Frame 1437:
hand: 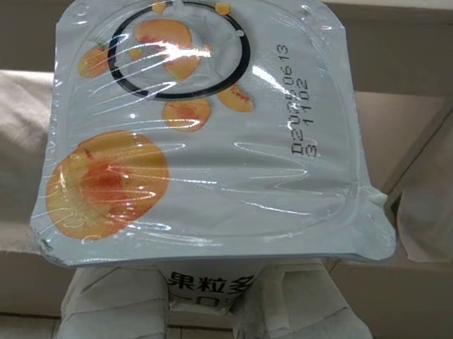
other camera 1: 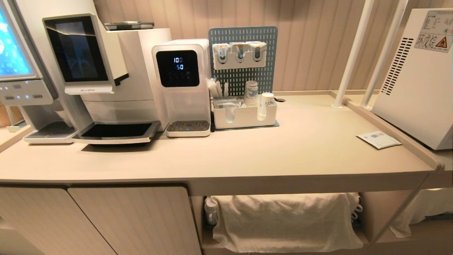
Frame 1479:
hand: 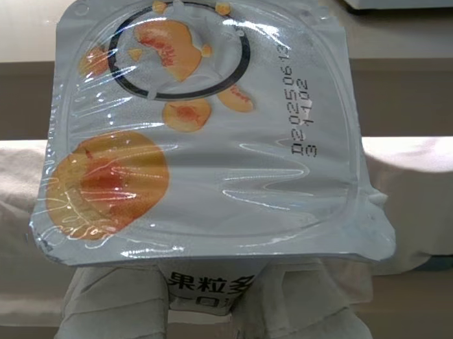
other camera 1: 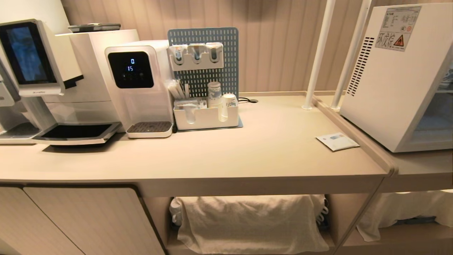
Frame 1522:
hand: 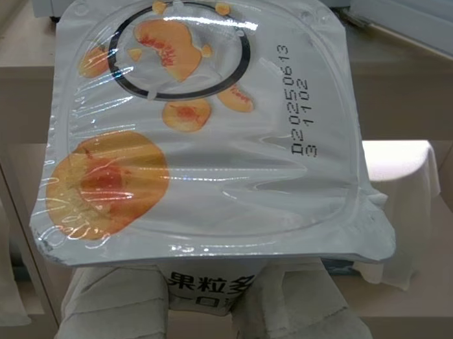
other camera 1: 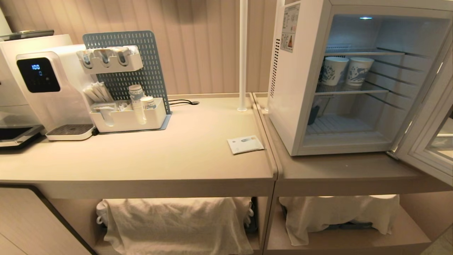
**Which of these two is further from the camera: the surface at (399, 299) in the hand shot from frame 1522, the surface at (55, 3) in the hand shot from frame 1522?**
the surface at (399, 299) in the hand shot from frame 1522

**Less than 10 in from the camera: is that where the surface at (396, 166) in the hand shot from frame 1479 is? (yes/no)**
no

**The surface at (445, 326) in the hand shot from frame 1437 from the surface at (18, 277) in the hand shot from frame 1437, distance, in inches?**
38.4 in

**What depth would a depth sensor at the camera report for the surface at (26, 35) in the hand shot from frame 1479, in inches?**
17.4 in

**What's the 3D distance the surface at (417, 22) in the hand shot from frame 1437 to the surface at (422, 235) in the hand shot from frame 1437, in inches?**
21.2 in

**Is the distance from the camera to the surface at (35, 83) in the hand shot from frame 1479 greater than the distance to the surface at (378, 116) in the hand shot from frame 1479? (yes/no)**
no

